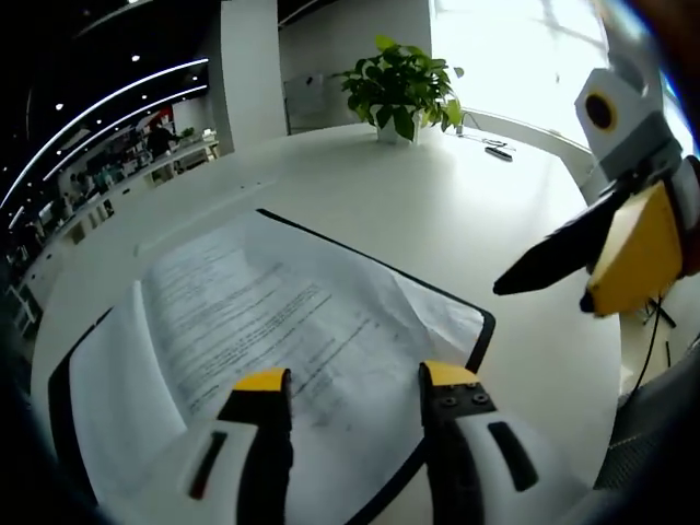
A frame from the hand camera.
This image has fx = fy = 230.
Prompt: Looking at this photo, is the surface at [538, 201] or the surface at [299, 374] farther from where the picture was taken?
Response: The surface at [538, 201]

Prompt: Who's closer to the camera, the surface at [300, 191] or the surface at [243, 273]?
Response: The surface at [243, 273]

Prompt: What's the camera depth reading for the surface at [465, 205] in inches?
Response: 11.5 in

